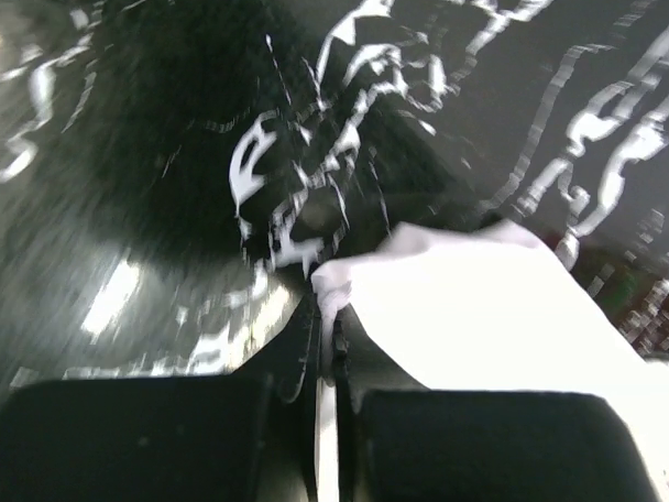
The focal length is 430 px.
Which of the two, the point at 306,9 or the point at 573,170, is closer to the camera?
the point at 306,9

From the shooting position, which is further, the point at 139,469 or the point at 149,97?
the point at 149,97

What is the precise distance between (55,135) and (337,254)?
97 millimetres

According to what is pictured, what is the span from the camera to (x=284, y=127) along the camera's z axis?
0.433ft

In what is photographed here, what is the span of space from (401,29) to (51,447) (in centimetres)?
13.5

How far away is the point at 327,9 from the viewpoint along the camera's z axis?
4.73 inches

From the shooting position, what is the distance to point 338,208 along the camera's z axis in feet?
0.506

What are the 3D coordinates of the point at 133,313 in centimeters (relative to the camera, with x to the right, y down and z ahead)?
(-6.7, 2.1, 14.2)

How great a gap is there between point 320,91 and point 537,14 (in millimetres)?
84

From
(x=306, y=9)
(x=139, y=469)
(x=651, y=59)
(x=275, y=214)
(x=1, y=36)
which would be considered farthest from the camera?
(x=651, y=59)

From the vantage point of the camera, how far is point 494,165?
0.175 meters

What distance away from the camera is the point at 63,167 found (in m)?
0.113

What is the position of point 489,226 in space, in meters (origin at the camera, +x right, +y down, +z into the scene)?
(0.069, -0.011, 0.191)

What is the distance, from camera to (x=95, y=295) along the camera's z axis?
0.133m

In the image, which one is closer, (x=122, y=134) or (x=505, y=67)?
(x=122, y=134)

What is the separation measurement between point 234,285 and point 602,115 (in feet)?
0.564

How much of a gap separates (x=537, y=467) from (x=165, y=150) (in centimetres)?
11.7

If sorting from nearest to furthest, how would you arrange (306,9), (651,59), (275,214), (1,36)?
1. (1,36)
2. (306,9)
3. (275,214)
4. (651,59)

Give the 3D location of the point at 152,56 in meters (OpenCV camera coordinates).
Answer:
(-0.047, -0.050, 0.109)

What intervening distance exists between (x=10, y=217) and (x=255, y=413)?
0.111 m

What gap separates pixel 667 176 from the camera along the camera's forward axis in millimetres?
229

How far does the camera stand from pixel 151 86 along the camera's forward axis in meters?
0.112

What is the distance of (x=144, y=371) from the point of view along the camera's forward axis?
0.154 m
